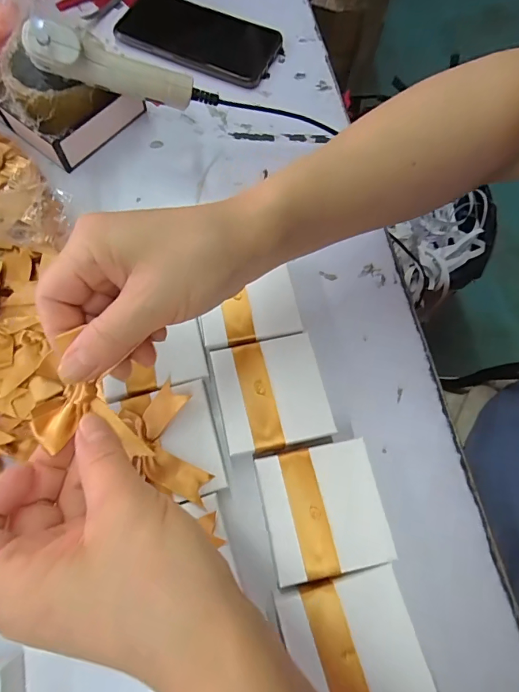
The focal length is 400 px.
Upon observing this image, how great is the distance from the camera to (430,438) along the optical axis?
29.2 cm

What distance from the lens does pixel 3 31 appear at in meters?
0.359

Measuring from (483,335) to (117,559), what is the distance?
1.349m

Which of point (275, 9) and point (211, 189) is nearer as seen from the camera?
point (211, 189)

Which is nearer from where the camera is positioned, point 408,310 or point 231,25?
point 408,310

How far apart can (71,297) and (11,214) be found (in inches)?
6.39

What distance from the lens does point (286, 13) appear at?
407mm

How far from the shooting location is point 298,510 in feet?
0.819

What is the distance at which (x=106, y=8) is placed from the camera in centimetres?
39.6

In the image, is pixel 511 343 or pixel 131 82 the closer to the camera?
pixel 131 82

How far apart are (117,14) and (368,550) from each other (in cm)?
54.5

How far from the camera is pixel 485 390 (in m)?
0.406

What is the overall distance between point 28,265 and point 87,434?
0.177 meters

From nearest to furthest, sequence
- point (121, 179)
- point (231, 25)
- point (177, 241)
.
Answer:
point (177, 241) < point (121, 179) < point (231, 25)

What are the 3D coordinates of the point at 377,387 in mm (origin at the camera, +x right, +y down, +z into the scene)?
(86, 29, 302)

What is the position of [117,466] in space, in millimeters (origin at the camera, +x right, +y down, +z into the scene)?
(-56, 47, 158)

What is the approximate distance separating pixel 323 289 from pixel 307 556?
0.610 feet

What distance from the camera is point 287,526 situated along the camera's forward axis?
248 millimetres

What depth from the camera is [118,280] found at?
0.573 feet

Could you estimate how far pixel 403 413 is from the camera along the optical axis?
0.297 metres

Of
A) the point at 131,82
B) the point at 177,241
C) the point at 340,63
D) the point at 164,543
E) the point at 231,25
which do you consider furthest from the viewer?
the point at 340,63

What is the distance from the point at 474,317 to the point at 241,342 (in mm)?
1195

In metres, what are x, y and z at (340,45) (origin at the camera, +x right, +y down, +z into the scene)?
(0.143, -0.532, 0.693)
